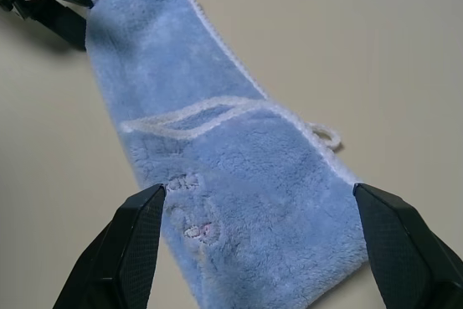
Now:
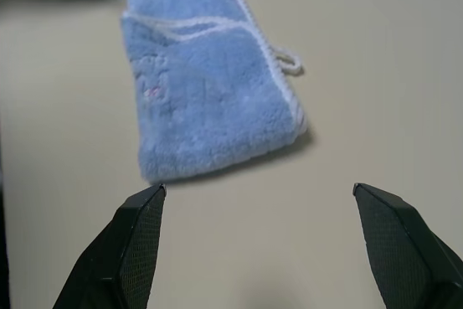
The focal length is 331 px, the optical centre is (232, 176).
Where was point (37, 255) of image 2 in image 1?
[3, 239]
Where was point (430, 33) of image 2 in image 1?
[371, 15]
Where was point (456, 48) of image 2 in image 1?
[393, 27]
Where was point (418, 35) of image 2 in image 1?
[360, 16]
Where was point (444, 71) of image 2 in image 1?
[383, 47]
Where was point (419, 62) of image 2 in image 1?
[362, 40]
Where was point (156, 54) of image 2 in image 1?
moved
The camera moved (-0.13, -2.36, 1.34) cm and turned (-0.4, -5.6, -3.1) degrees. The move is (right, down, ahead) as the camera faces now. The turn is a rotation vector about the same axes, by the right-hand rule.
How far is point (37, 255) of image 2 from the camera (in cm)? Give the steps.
Same point in image 1: (3, 239)
Lens distortion: small
Corrected for the turn = (3, 239) rotated by (0.4, 5.6, 3.1) degrees = (45, 222)
Disparity in y = 222 - 255 = -33 px
Pixels from centre = 222 - 176 = 46 px
Depth = (focal length * move down - pixels from centre * move ahead) / disparity = (331 * (-2.36) - 46 * 1.34) / (-33) = (-781.16 - 61.64) / (-33) = -842.8 / (-33) = 25.5 cm
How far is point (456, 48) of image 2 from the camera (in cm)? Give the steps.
Same point in image 1: (393, 27)
Lens distortion: small
Corrected for the turn = (393, 27) rotated by (0.4, 5.6, 3.1) degrees = (444, 26)
Disparity in y = 26 - 48 = -22 px
Pixels from centre = 26 - 176 = -150 px
Depth = (focal length * move down - pixels from centre * move ahead) / disparity = (331 * (-2.36) - (-150) * 1.34) / (-22) = (-781.16 - (-201)) / (-22) = -580.16 / (-22) = 26.4 cm
